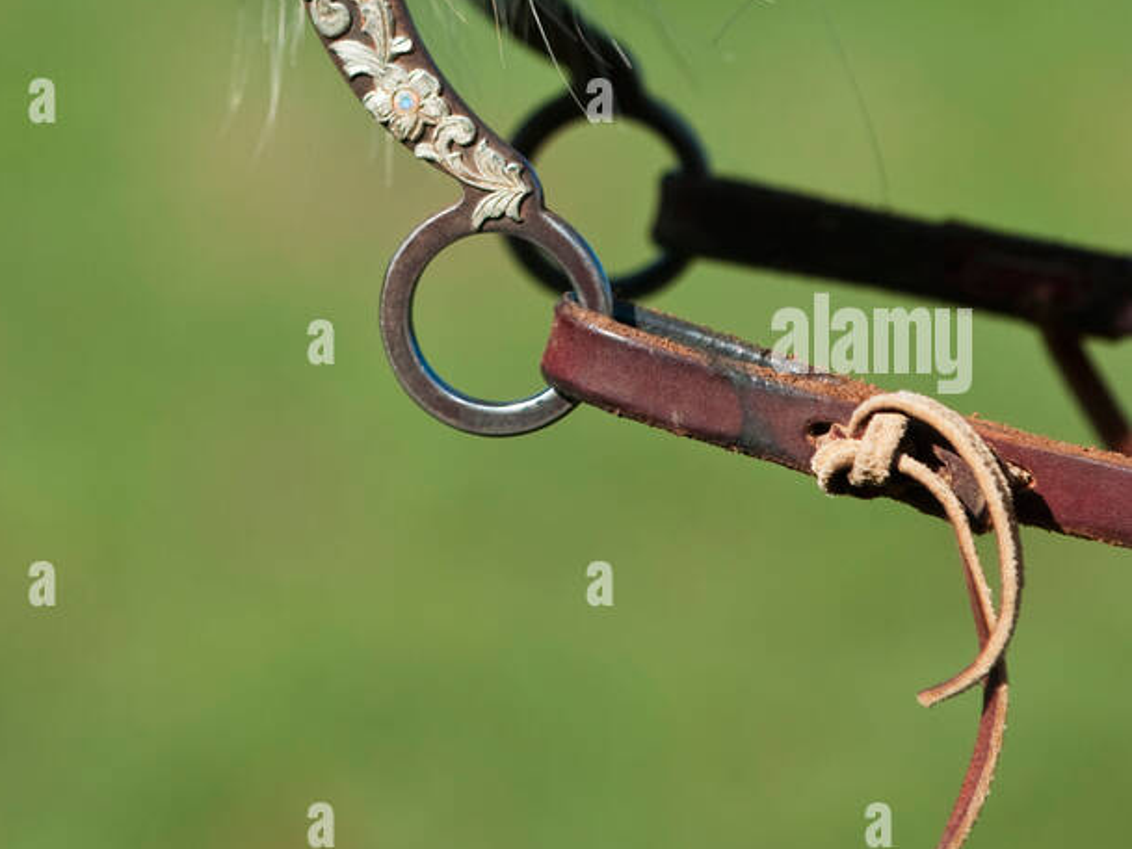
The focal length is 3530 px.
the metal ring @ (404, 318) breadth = 37 mm
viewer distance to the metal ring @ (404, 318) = 562 mm
